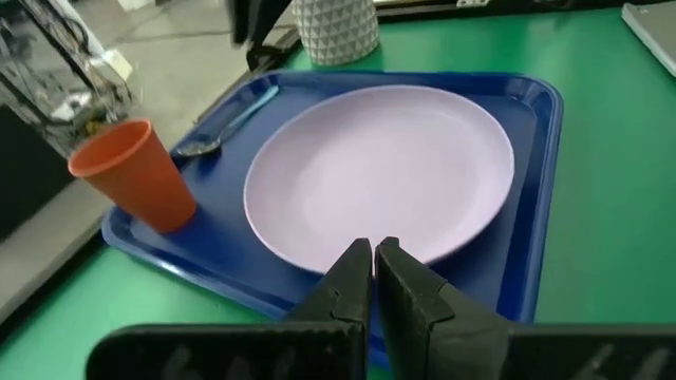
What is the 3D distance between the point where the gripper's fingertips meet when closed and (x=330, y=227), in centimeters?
21.3

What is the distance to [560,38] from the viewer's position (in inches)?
18.43

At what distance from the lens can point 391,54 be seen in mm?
559

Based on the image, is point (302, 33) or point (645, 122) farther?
point (302, 33)

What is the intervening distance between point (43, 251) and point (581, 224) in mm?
2555

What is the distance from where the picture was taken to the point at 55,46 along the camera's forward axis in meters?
2.96

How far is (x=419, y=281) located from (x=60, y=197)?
297.7 cm

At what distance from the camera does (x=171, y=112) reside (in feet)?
9.67

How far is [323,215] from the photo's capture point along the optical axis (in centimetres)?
33.3

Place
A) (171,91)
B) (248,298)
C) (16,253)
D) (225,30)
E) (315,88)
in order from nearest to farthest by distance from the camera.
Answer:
(248,298) < (315,88) < (16,253) < (171,91) < (225,30)

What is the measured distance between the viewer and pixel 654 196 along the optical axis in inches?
10.75

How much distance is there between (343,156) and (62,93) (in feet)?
13.44

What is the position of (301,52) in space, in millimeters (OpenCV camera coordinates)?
(-76, -271, 655)

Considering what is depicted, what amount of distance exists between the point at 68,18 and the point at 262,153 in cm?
380.2

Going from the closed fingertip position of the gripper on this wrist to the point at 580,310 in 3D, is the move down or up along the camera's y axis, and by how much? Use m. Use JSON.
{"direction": "down", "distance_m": 0.060}

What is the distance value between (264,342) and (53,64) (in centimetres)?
473.0

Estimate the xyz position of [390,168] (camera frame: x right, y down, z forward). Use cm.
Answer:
(5.1, -2.6, 35.7)

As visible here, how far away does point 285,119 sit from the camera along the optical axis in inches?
19.29

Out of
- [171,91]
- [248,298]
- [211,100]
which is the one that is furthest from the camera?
[171,91]

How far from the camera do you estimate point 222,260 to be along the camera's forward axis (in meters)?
0.34

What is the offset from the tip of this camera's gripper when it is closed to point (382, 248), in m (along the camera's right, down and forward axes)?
(0.002, -0.003, -0.012)

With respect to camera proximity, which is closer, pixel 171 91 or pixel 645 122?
pixel 645 122

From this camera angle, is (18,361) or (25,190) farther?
(25,190)

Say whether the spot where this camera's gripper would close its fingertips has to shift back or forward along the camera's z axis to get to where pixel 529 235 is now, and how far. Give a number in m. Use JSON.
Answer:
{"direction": "forward", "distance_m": 0.144}

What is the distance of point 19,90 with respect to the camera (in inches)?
112.40

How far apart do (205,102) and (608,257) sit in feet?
10.13

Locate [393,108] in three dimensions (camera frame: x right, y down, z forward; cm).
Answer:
(6.1, -9.9, 39.8)
